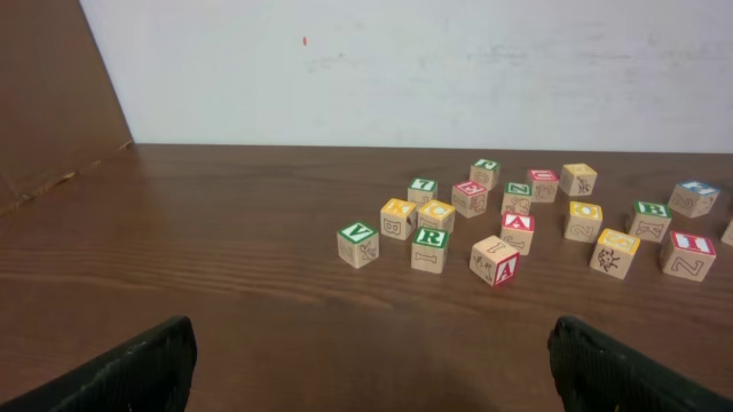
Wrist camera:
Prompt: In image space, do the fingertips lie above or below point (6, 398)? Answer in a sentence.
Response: The fingertips appear above point (6, 398) in the photo.

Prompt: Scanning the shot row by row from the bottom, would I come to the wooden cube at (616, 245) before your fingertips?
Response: No.

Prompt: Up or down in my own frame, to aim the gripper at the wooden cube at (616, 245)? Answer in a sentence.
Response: Go down.

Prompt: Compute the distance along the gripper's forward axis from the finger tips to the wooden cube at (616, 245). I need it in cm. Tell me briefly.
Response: Estimated 21.1 centimetres.

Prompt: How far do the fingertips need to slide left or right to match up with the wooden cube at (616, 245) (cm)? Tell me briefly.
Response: Best guess: 22.1 centimetres right.

